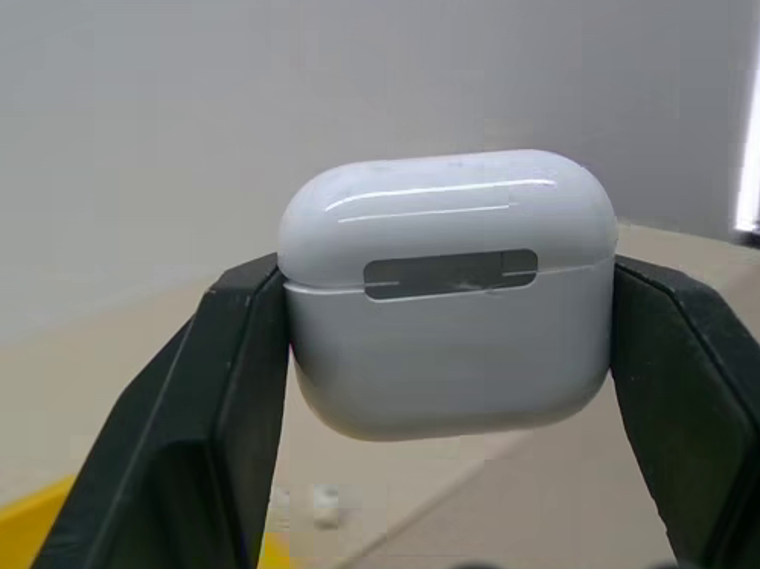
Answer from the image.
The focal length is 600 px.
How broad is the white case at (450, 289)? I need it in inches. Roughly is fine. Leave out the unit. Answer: 2
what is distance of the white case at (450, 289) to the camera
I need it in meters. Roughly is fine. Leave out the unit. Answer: 0.08
